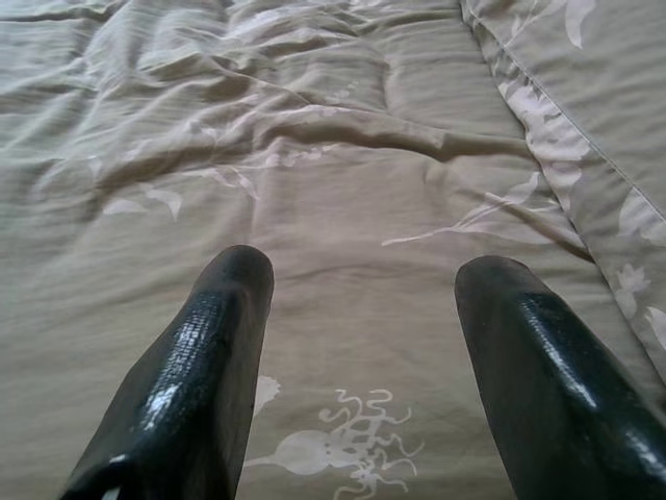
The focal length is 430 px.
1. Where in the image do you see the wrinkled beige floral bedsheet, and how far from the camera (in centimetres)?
(312, 177), 31.7 cm
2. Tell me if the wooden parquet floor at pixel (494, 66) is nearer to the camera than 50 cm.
Wooden parquet floor not found
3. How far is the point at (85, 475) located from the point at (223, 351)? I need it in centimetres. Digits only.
2.2
